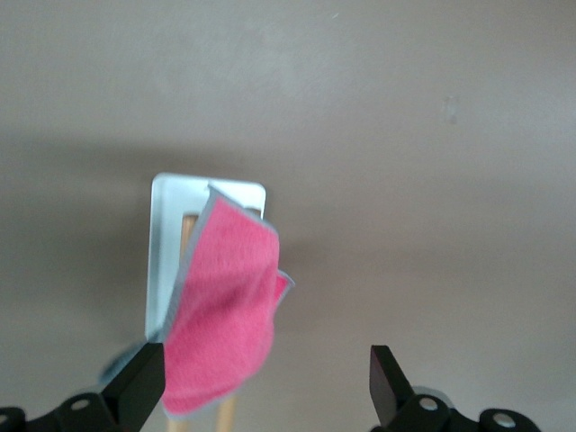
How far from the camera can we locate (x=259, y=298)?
0.25m

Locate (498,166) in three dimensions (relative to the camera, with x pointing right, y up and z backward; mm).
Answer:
(249, 65, -416)

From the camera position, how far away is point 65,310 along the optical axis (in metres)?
0.33

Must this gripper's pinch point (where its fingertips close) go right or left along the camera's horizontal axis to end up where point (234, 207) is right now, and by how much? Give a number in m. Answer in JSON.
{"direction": "left", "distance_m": 0.026}

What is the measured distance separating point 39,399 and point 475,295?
1.721ft

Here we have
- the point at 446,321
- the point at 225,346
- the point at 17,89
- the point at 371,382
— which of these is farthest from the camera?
the point at 446,321

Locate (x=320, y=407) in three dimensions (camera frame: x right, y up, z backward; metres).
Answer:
(0.040, -0.247, -0.457)

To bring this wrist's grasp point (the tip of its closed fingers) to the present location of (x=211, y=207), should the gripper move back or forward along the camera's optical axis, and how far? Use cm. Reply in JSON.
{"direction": "forward", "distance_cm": 4.3}

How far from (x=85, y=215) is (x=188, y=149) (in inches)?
4.25

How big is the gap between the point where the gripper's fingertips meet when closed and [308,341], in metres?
0.27

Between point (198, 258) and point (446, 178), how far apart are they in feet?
1.03

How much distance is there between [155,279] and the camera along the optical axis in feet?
1.12

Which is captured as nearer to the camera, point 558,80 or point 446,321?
point 558,80

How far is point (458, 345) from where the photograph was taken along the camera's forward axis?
493mm

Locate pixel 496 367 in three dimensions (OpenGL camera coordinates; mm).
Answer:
(316, -227, -532)

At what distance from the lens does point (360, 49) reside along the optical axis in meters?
0.33

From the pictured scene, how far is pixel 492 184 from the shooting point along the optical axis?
42.2cm

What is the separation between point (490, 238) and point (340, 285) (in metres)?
0.21

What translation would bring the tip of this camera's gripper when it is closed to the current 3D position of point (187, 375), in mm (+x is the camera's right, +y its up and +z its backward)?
(-51, -31, -43)

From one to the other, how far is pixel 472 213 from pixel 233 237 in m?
0.33

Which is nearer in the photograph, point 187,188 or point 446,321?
point 187,188

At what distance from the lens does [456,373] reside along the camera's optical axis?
510 millimetres

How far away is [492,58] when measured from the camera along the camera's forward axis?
370 mm

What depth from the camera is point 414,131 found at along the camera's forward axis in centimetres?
37.2

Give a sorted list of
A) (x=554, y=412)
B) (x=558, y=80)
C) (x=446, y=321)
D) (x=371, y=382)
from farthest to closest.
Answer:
(x=554, y=412) → (x=446, y=321) → (x=558, y=80) → (x=371, y=382)

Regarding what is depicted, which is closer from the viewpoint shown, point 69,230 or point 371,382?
point 371,382
